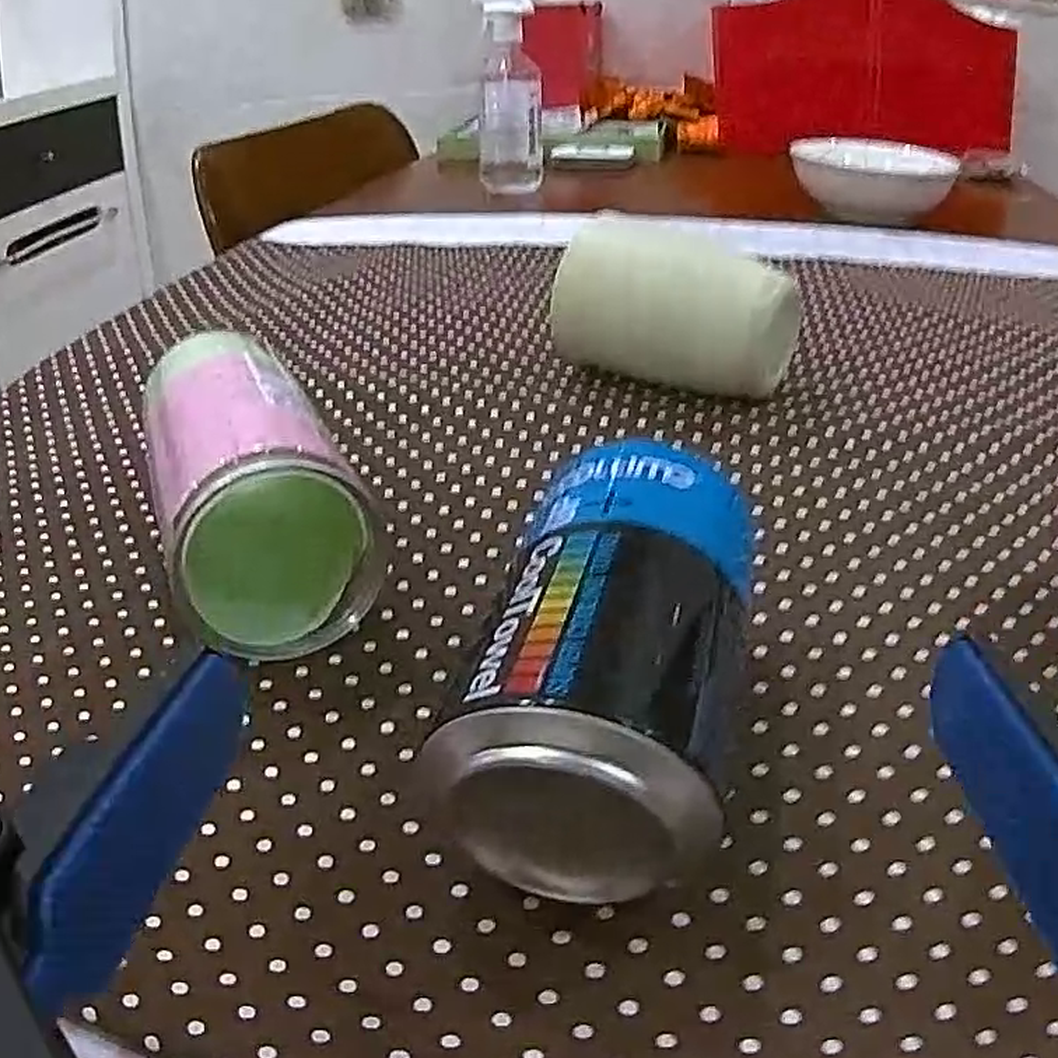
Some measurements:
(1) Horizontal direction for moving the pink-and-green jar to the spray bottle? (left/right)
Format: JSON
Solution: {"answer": "right"}
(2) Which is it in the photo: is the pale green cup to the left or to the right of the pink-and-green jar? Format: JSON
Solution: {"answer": "right"}
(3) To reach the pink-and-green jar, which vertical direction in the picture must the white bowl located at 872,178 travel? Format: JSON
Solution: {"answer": "down"}
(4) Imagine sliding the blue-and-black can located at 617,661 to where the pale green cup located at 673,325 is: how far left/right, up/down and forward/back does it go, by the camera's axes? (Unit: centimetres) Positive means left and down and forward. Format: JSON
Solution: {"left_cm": -3.4, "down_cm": -8.5, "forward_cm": 22.4}
